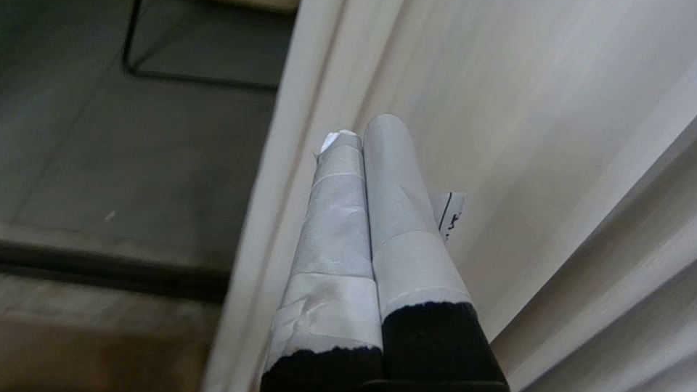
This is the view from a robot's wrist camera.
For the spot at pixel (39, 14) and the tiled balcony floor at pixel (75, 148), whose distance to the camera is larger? the spot at pixel (39, 14)
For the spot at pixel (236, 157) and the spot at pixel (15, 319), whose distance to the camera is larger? the spot at pixel (236, 157)
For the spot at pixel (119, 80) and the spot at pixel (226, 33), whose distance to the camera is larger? the spot at pixel (226, 33)
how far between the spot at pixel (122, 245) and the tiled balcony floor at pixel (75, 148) 0.35 meters
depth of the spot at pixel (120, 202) 1.16 meters
